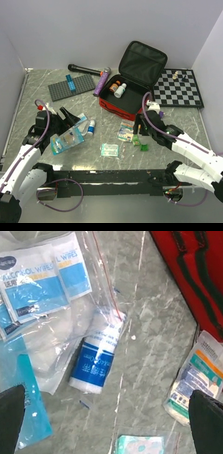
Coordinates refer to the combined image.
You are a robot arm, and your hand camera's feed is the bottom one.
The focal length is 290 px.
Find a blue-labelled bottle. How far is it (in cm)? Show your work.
Location: (97, 358)
Edges: (83, 390), (115, 310)
Apparent size = √((115 - 83)² + (390 - 310)²) = 86 px
True size ≈ 7.9 cm
Depth = focal length · true size / apparent size = 290 · 7.9 / 86 = 26.6 cm
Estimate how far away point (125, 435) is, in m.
0.341
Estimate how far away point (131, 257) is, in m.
0.316
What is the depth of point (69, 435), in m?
0.286
